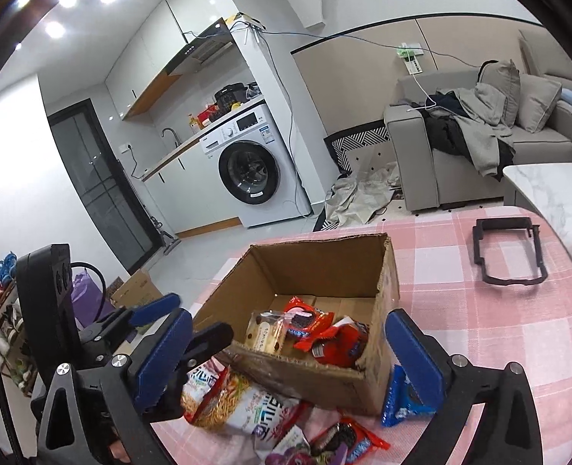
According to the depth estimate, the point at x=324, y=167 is 2.2 m from the camera.
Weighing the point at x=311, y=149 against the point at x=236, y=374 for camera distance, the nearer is the point at x=236, y=374.
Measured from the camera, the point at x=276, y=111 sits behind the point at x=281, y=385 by 1.5 m.
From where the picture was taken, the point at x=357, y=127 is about 2.2 m away.
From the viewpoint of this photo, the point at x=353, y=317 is 0.3 m away.
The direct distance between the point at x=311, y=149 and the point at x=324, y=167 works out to 0.3 m.
